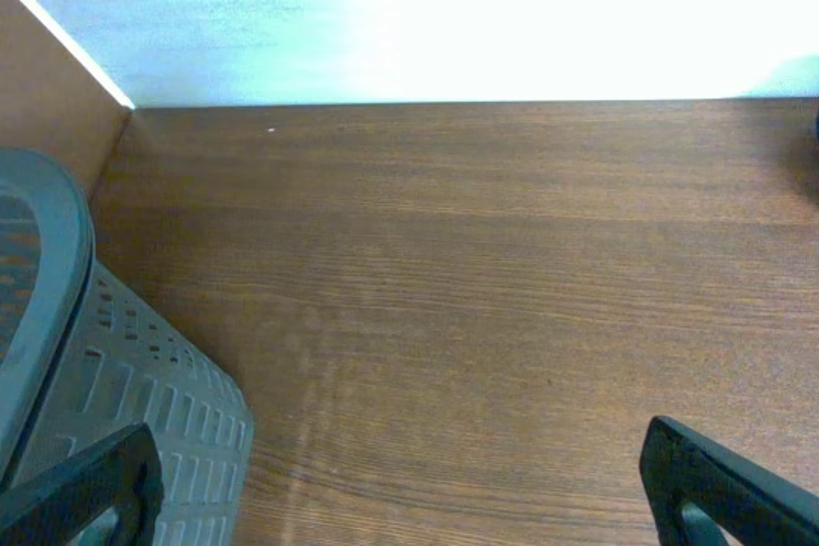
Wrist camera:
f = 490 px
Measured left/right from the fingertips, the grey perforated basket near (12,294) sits 11 inches left.
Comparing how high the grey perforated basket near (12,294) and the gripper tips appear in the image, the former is higher.
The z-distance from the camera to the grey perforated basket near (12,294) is 13 inches.
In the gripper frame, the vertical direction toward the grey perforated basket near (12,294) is down.
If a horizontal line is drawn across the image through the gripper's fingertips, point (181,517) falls below it.
